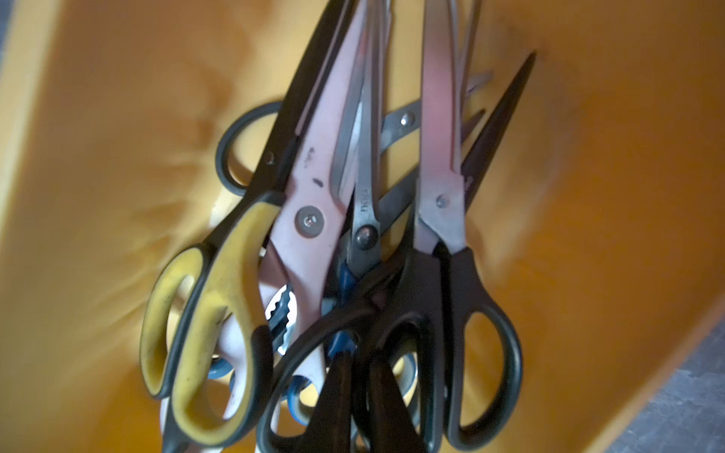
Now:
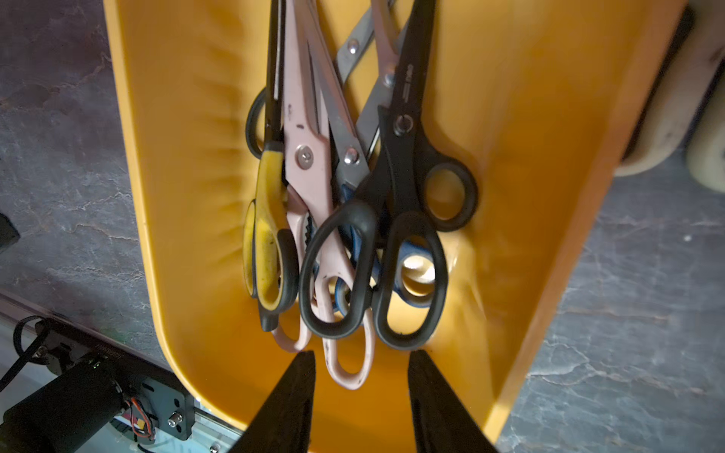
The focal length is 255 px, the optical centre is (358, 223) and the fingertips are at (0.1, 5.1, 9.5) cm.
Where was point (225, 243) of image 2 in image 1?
[124, 299]
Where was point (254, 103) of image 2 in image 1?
[248, 114]
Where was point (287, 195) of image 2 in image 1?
[261, 256]
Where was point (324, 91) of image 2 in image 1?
[361, 150]
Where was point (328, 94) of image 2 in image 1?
[364, 156]
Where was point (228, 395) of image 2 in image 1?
out of view
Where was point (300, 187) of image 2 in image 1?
[288, 255]
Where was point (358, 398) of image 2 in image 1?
out of view
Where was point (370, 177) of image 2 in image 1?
[390, 279]
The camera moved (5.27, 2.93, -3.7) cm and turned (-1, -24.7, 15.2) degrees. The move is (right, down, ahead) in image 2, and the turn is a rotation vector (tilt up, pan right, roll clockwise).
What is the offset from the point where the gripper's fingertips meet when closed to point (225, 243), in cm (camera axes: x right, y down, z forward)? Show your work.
Same point in image 1: (124, 299)
Lens distortion: small
With the camera's turn undone = (124, 299) rotated by (1, 24.7, -15.2) degrees = (295, 312)
Parallax in x = 295 - 225 = 70 px
Pixels from centre = 295 - 358 = -63 px
Depth = (focal length · move right - pixels from centre · move ahead) / parallax = (255 · 5.27 - (-63) · (-3.7)) / 70 = (1343.85 - 233.1) / 70 = 1110.75 / 70 = 15.9 cm
Right of the camera = (x - centre x) · depth / focal length = (225 - 358) · 15.9 / 255 = -8.3 cm
Down from the camera = (y - centre y) · depth / focal length = (243 - 223) · 15.9 / 255 = 1.2 cm
Offset = (right, down, depth) - fingertips = (-8.3, 1.2, 15.9) - (0.1, 5.1, 9.5) = (-8.4, -3.9, 6.4) cm
Would closing now pinch that exact spot? no
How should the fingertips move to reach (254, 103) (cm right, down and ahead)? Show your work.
Same point in image 1: (248, 114)
Lens distortion: small
With the camera's turn undone = (248, 114) rotated by (1, 24.7, -15.2) degrees = (340, 136)
Parallax in x = 340 - 254 = 86 px
Pixels from centre = 340 - 358 = -18 px
Depth = (focal length · move right - pixels from centre · move ahead) / parallax = (255 · 5.27 - (-18) · (-3.7)) / 86 = (1343.85 - 66.6) / 86 = 1277.25 / 86 = 14.9 cm
Right of the camera ≈ -6.0 cm
Down from the camera ≈ -6.5 cm
Offset = (right, down, depth) - fingertips = (-6.0, -6.5, 14.9) - (0.1, 5.1, 9.5) = (-6.1, -11.6, 5.4) cm
Would closing now pinch that exact spot? no
